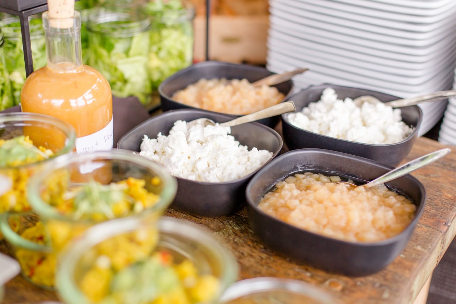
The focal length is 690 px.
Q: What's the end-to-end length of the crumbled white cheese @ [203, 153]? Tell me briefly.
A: End to end, the crumbled white cheese @ [203, 153] spans about 0.143m.
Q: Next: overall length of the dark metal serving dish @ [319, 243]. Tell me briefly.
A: Tip to tip, the dark metal serving dish @ [319, 243] measures about 0.167m.
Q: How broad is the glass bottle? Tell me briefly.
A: The glass bottle is roughly 0.088m across.
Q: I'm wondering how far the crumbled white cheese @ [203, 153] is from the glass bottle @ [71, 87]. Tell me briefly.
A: The straight-line distance between the glass bottle @ [71, 87] and the crumbled white cheese @ [203, 153] is 0.162m.
